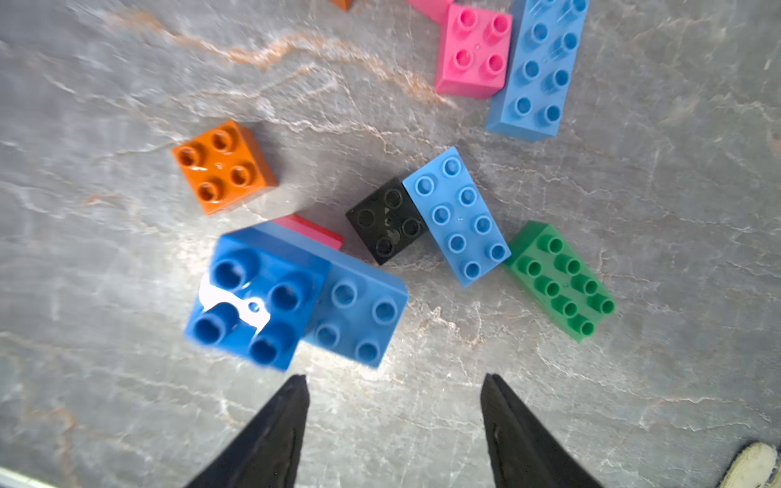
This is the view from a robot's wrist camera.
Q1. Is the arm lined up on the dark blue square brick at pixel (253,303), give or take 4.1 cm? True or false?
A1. False.

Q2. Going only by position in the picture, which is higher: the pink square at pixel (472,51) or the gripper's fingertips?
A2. The pink square at pixel (472,51).

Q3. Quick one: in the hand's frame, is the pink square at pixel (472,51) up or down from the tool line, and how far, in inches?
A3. Up by 4.1 in.

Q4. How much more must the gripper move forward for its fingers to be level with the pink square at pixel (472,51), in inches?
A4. 3.7 in.

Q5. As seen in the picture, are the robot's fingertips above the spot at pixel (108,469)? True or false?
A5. True.

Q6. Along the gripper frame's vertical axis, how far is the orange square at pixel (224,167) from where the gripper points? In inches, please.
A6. Up by 2.3 in.

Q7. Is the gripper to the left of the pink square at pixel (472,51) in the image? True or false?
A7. True.

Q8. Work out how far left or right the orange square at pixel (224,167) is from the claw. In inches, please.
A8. Left by 3.2 in.

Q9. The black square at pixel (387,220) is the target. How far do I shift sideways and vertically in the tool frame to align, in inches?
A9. Left by 0.2 in, up by 1.3 in.

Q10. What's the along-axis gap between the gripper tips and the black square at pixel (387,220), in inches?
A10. 2.6 in.

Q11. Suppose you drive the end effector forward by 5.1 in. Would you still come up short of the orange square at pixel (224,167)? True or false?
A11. False.

